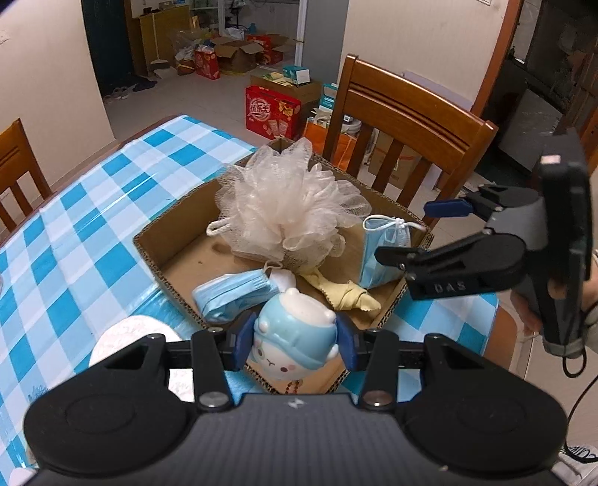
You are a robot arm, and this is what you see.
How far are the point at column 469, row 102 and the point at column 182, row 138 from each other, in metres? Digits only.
1.479
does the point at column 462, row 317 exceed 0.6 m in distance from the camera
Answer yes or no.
no
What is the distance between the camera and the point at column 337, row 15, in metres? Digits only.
1.406
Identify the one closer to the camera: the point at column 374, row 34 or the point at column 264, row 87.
point at column 374, row 34
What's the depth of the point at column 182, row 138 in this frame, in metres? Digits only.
0.511
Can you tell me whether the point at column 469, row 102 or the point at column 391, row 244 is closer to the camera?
point at column 391, row 244
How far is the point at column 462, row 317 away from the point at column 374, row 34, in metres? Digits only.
1.625
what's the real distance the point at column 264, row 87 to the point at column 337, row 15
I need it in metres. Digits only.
0.770
